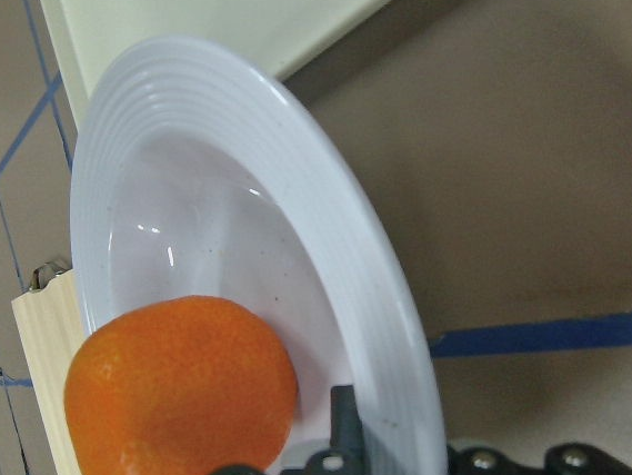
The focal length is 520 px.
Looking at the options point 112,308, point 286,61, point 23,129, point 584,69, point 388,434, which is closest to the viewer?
point 388,434

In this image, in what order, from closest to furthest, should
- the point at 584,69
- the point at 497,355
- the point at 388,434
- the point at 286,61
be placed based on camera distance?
the point at 388,434
the point at 584,69
the point at 497,355
the point at 286,61

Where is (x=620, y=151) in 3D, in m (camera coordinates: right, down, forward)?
(0.085, -0.024, 0.141)

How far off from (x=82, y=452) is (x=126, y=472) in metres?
0.023

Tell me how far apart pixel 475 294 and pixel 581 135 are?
0.062 metres

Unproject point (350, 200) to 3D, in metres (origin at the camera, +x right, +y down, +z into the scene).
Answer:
(0.008, -0.008, 0.117)

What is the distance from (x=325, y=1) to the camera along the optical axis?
0.202 meters

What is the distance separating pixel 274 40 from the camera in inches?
8.90

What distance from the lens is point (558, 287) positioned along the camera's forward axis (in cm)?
15.9

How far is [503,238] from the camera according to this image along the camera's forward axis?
0.552ft

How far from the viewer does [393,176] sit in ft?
0.639

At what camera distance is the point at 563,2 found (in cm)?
14.3

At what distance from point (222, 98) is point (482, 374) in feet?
0.418

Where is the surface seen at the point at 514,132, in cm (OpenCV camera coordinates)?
(6.2, -3.3, 16.0)

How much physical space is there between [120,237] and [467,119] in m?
0.156

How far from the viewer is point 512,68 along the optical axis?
15.7 centimetres

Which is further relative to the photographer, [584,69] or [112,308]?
[112,308]

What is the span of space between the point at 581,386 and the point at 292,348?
9.6 centimetres

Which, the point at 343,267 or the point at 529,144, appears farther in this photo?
the point at 529,144

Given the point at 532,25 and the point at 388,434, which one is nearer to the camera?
the point at 388,434

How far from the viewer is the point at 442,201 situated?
18.2cm

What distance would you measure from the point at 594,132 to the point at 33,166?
0.493 m

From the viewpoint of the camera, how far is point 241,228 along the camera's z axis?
0.642ft
